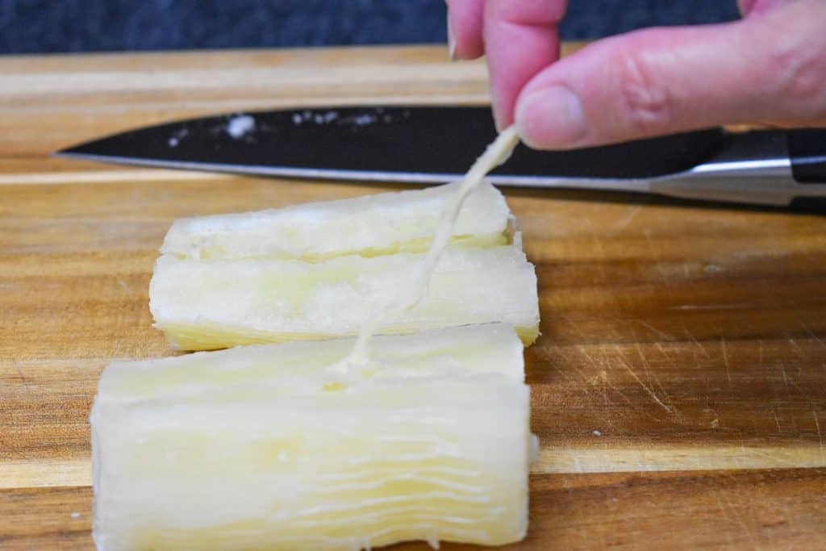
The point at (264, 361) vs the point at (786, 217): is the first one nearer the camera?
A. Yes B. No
A. Yes

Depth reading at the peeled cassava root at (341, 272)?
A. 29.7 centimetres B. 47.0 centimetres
A. 29.7 centimetres

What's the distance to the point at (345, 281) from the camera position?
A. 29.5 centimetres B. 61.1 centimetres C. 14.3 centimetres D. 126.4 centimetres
A. 29.5 centimetres

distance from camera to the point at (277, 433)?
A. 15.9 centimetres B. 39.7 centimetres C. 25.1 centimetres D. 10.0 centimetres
C. 25.1 centimetres

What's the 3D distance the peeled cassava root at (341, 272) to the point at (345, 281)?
0.3 centimetres

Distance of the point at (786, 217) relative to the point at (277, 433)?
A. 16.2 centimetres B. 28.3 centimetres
A. 16.2 centimetres

